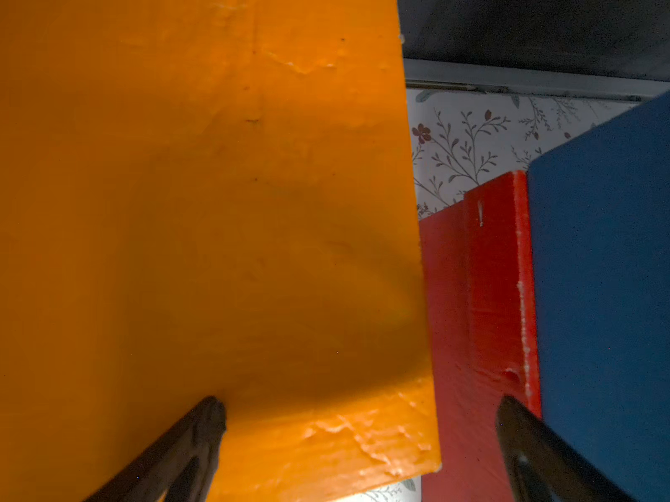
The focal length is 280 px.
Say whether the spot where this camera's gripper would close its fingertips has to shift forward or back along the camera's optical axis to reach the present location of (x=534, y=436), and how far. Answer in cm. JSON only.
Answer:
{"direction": "back", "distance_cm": 2.4}

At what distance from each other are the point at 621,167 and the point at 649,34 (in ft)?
1.180

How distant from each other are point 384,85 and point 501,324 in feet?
0.409

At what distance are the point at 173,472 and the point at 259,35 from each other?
0.468 feet

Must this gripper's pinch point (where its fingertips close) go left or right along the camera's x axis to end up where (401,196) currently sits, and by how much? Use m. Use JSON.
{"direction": "right", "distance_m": 0.022}

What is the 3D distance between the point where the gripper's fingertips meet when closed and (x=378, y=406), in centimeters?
2.0

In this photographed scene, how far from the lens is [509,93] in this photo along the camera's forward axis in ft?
0.940

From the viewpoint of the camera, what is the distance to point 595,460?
9.9 cm

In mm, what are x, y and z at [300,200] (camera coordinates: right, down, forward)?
(-13, -19, 114)

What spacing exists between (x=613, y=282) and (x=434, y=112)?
0.710 feet

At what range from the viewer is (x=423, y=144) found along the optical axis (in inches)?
10.15

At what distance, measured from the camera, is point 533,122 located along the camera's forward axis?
0.937 ft

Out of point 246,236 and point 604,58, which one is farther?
point 604,58

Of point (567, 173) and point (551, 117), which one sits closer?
point (567, 173)

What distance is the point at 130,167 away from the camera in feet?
0.345

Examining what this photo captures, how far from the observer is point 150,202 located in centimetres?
10.5

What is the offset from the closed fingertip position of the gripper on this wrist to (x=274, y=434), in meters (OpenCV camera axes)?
(-0.029, 0.012, 0.008)

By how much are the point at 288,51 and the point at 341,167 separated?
5.0 centimetres

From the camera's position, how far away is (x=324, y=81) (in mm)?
121

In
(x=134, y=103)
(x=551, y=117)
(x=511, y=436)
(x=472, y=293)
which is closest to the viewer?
(x=511, y=436)

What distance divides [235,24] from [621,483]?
215mm

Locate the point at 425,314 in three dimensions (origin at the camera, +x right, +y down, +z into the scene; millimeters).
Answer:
(39, 26, 118)

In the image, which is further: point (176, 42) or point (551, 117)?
point (551, 117)

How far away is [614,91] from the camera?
323mm

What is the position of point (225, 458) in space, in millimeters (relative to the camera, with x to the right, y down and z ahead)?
(-37, 67, 100)

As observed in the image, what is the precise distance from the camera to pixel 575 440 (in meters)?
0.106

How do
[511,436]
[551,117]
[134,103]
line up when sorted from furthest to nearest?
[551,117] → [134,103] → [511,436]
